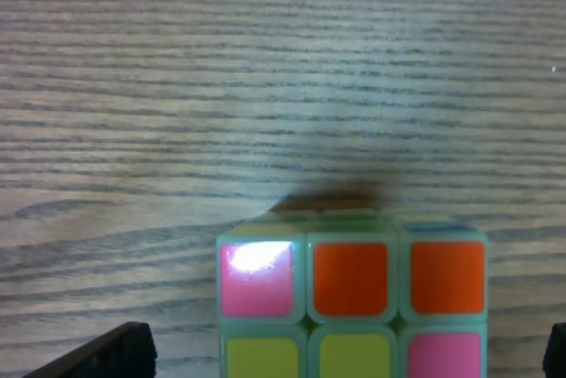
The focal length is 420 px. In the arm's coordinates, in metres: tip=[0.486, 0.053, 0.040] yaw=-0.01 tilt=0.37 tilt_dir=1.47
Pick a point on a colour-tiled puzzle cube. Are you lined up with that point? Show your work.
Colour-tiled puzzle cube: pixel (353, 291)
Spot straight below the gripper: (342, 347)
Offset right in the image ≈ 0.003 m
Offset up in the image ≈ 0.017 m
Image right, in the arm's axes = (cos(yaw), sin(yaw)) = (cos(-0.01), sin(-0.01)) = (1.000, -0.010)
Image up, in the arm's axes = (-sin(yaw), cos(yaw)) = (0.010, 1.000)
Move = offset right × image right + offset up × image up = 0.003 × (1.000, -0.010) + 0.017 × (0.010, 1.000) = (0.003, 0.017) m
New position = tip + move = (0.486, 0.053) + (0.003, 0.017) = (0.489, 0.070) m
Length of the move = √(0.003² + 0.017²) = 0.017 m
Lined up (within 0.02 m)? 0.017 < 0.02, so yes
